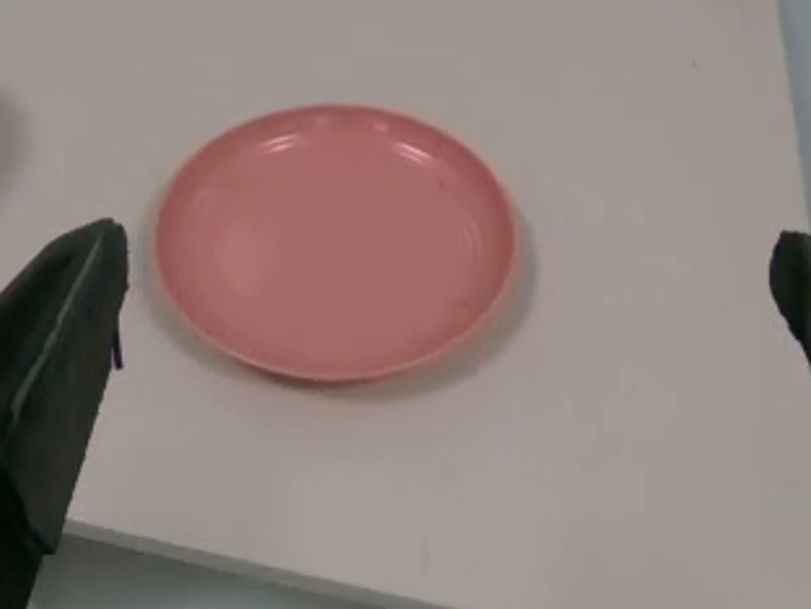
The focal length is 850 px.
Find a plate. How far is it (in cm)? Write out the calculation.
Position in the image: (332, 239)
Opposite edges: (151, 243), (519, 243)
Size in the image = 519 − 151 = 368 px
True size ≈ 18.2 cm
Distance = focal length × true size ÷ size in the image = 850 × 18.2 ÷ 368 = 42.0 cm
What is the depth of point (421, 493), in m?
0.361
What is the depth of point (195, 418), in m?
0.375
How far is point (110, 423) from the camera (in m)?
0.369
